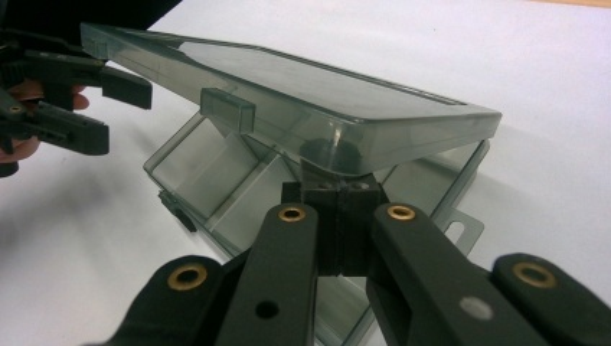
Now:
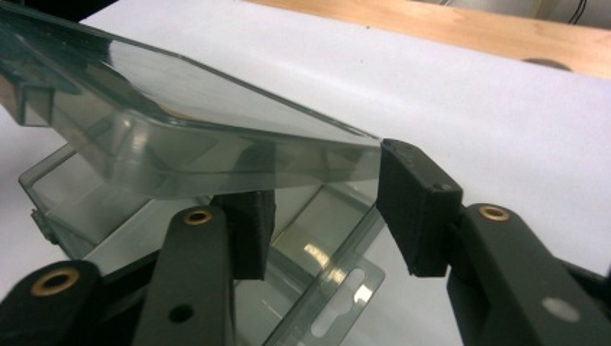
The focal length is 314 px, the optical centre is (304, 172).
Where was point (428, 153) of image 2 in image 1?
[512, 113]
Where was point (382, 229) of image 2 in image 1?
[470, 190]
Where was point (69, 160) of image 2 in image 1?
[178, 148]
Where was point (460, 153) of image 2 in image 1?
[548, 109]
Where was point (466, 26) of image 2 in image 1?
out of view
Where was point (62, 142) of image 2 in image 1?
[161, 134]
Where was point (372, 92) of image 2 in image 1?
[445, 58]
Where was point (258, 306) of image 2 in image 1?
hidden
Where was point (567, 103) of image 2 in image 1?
out of view
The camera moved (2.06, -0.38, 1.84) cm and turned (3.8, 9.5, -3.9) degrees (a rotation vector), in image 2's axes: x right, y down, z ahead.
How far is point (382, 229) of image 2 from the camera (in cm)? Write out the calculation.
In image 1: (470, 190)
Lens distortion: small
Corrected for the turn = (470, 190) rotated by (-3.8, -9.5, 3.9) degrees = (407, 218)
Disparity in x = 407 - 382 = 25 px
Pixels from centre = 407 - 304 = 103 px
Depth = (focal length * move right - pixels from centre * move ahead) / disparity = (314 * 2.06 - 103 * 1.84) / 25 = (646.84 - 189.52) / 25 = 457.32 / 25 = 18.3 cm
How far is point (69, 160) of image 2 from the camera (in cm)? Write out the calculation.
In image 1: (178, 148)
Lens distortion: small
Corrected for the turn = (178, 148) rotated by (-3.8, -9.5, 3.9) degrees = (115, 157)
Disparity in x = 115 - 69 = 46 px
Pixels from centre = 115 - 304 = -189 px
Depth = (focal length * move right - pixels from centre * move ahead) / disparity = (314 * 2.06 - (-189) * 1.84) / 46 = (646.84 - (-347.76)) / 46 = 994.6 / 46 = 21.6 cm
